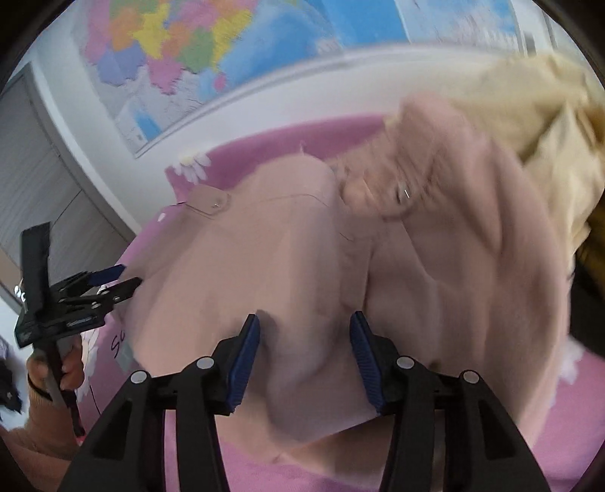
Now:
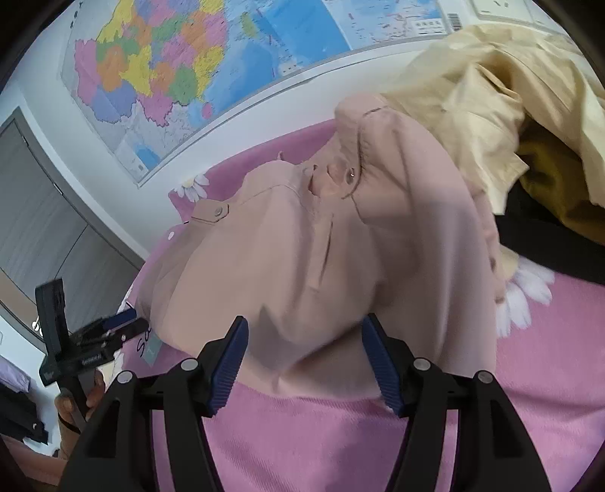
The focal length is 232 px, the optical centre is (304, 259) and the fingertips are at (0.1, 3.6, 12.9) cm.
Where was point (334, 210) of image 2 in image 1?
[371, 230]
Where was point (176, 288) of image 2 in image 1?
[160, 293]
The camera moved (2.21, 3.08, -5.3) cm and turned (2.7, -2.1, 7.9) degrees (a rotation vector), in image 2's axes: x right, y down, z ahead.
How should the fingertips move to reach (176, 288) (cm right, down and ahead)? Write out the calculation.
Same point in image 1: (160, 293)
Lens distortion: too large to triangulate
Estimated depth ~ 21.2 cm
Right of the camera ~ -13.2 cm
Down from the camera ~ 3.0 cm
From the fingertips = (right, down, depth) - fingertips = (-13.2, 3.0, 21.2) - (0.1, 3.6, 12.9) = (-13.3, -0.6, 8.3) cm
Between the fingers? no
